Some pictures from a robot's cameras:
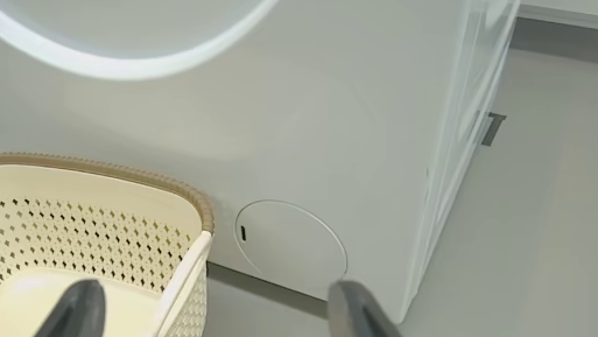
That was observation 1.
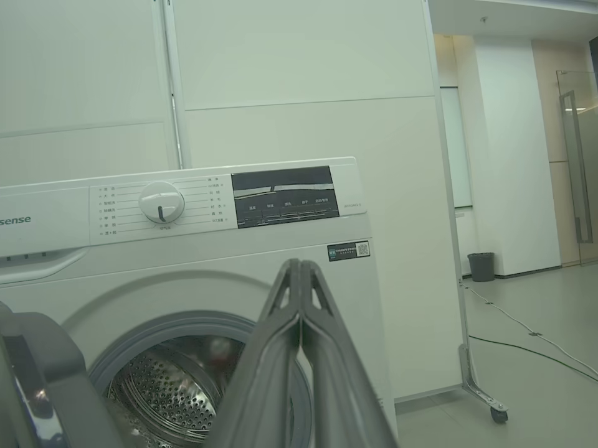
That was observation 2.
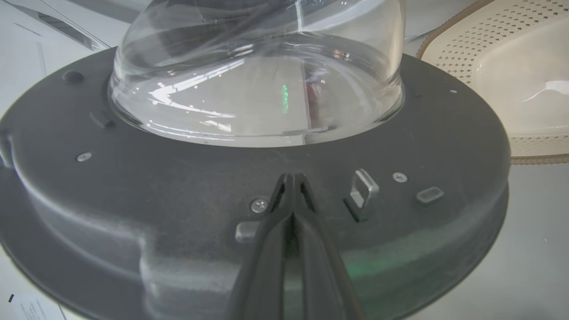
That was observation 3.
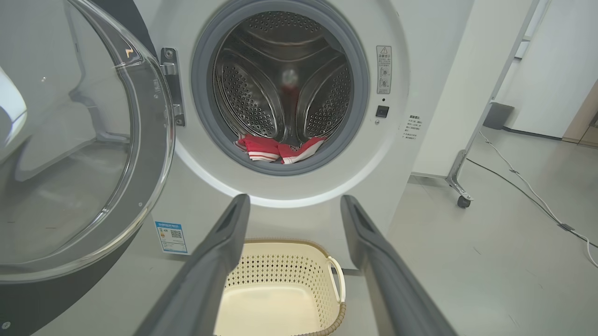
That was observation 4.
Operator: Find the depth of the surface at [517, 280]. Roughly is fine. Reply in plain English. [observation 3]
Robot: 39 centimetres.
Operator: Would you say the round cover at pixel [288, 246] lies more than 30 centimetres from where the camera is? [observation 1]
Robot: Yes.
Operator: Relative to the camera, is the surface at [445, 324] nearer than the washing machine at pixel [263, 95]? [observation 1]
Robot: No.
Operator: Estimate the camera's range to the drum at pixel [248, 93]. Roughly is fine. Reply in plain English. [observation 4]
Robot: I'd say 69 centimetres.
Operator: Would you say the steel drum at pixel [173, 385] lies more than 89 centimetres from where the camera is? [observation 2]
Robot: No.
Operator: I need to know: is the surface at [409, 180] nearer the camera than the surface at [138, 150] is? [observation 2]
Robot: No.
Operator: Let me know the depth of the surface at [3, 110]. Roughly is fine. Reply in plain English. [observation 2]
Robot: Estimated at 88 centimetres.
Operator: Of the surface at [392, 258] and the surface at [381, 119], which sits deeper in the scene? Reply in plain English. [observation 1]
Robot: The surface at [392, 258] is farther.
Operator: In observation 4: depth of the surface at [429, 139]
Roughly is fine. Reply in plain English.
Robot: 108 centimetres from the camera.
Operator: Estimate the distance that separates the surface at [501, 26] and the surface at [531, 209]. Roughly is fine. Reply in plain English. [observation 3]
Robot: ~31 centimetres
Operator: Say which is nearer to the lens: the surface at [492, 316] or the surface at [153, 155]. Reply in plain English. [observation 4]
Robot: Going with the surface at [153, 155].
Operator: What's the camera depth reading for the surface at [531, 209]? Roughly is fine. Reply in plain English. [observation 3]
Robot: Roughly 37 centimetres from the viewpoint.
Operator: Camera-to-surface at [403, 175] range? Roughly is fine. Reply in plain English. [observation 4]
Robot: Roughly 48 centimetres.
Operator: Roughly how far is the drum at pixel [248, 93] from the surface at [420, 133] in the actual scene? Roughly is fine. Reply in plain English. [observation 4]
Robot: That's roughly 49 centimetres.
